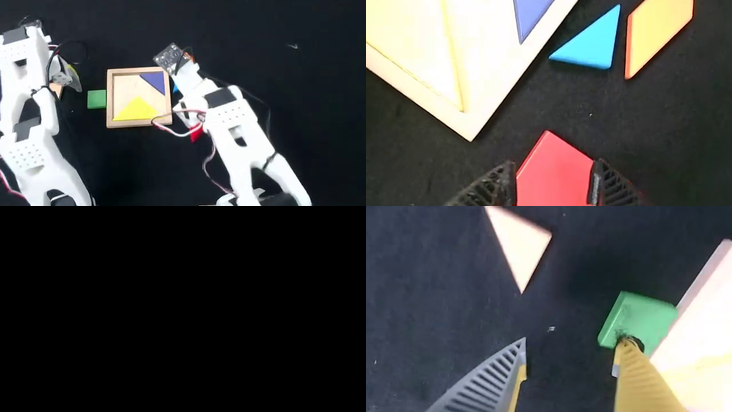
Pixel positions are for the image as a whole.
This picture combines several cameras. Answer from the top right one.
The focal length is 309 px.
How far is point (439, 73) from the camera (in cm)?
16.8
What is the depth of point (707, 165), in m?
0.191
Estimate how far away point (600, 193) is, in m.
0.112
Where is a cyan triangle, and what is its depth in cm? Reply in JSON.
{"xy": [592, 39], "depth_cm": 16.9}
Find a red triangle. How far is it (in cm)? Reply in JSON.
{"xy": [555, 190], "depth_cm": 17.6}
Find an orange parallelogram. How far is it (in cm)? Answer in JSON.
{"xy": [660, 22], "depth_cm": 17.2}
